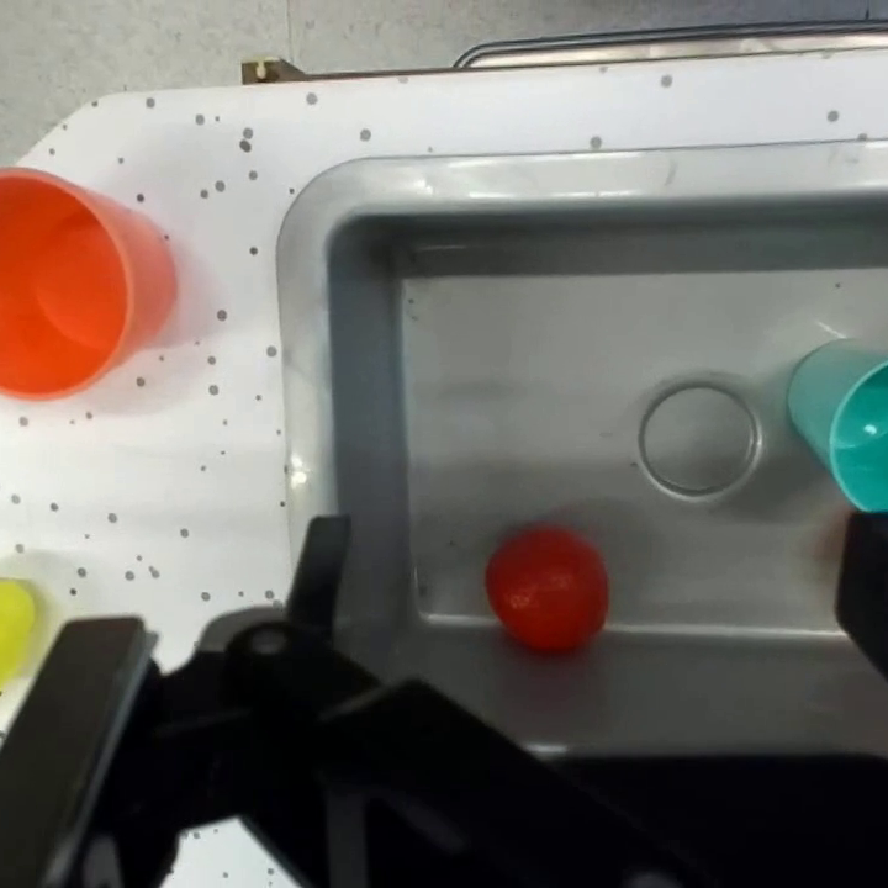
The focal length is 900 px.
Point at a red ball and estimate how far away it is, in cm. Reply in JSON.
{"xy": [545, 581], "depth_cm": 29.4}
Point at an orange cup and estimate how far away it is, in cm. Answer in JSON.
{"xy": [47, 273], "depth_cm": 25.8}
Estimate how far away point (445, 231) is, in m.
0.286
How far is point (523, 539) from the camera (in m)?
0.306
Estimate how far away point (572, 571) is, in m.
0.295
